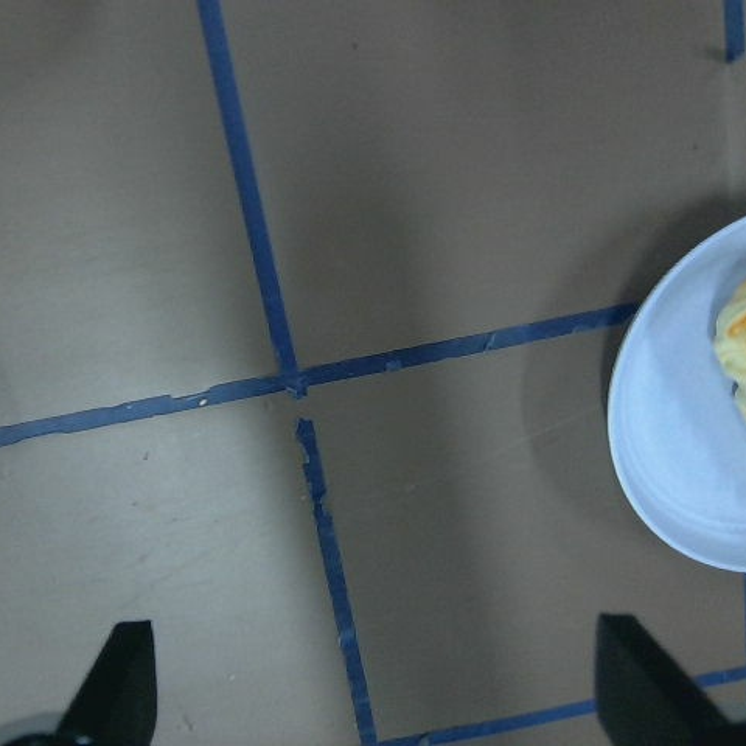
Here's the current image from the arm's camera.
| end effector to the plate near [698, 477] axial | 0.241 m. |
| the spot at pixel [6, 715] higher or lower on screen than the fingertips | Lower. |
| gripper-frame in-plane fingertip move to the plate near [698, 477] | Right: 0.200 m, down: 0.027 m. |
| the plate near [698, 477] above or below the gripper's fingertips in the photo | Above. |
